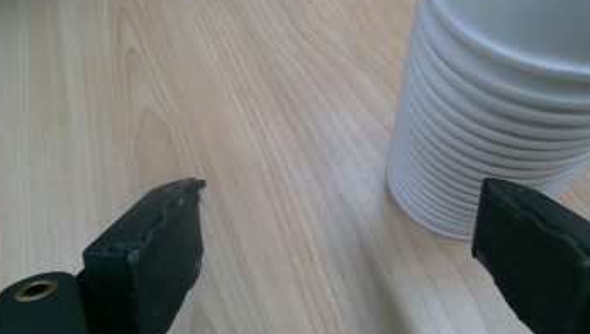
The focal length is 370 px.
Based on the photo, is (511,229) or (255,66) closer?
(511,229)

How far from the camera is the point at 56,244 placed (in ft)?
0.621

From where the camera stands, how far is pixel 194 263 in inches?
3.59

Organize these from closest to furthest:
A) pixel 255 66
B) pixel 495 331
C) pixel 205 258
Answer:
1. pixel 495 331
2. pixel 205 258
3. pixel 255 66

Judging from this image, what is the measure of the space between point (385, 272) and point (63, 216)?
0.168 metres

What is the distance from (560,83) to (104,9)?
306 millimetres

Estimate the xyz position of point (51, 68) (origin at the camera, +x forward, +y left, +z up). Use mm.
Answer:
(260, 167, 67)

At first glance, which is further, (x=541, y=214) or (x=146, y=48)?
(x=146, y=48)

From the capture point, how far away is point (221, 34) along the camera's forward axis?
256 millimetres

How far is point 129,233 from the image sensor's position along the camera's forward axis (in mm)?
70

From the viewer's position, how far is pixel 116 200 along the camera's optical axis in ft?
0.651

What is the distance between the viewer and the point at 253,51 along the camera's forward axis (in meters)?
0.244

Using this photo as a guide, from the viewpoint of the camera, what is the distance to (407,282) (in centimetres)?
15.7

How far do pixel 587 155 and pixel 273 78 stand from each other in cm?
16.6

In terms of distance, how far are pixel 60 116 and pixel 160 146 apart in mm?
77

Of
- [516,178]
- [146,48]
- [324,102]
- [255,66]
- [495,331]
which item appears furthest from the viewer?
[146,48]

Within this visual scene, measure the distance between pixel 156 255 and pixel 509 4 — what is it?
8.9 centimetres

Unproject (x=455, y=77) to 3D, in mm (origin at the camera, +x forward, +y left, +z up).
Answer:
(97, -43, 24)

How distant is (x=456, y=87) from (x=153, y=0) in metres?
0.261

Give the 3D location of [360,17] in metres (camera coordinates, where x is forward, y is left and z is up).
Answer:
(0.248, -0.044, 0.100)

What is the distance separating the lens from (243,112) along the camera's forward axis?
218 millimetres

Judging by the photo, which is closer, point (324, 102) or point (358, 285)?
point (358, 285)

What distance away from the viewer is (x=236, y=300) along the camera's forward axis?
0.163 meters
